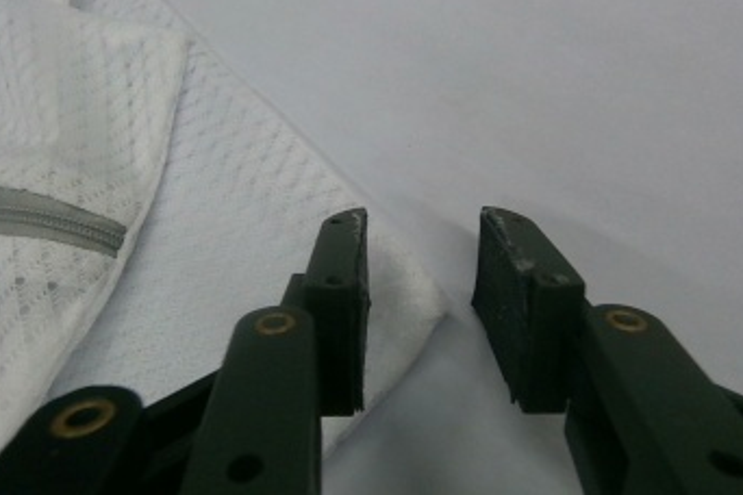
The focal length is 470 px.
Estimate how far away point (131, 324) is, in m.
0.107
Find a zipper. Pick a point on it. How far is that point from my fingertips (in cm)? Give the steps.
Where the fingertips would meet: at (434, 261), depth ≈ 11.2 cm
Zipper: at (33, 218), depth ≈ 11.6 cm
Forward = object depth − fingertip depth = 11.6 − 11.2 = 0.4 cm
Right of the fingertips ≈ -9.9 cm
Down from the fingertips ≈ -1.0 cm
Distance = √(forward² + right² + down²) = √(0.4² + (-9.9)² + (-1.0)²) = 10.0 cm
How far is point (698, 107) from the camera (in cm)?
12.1
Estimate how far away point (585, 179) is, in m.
0.119
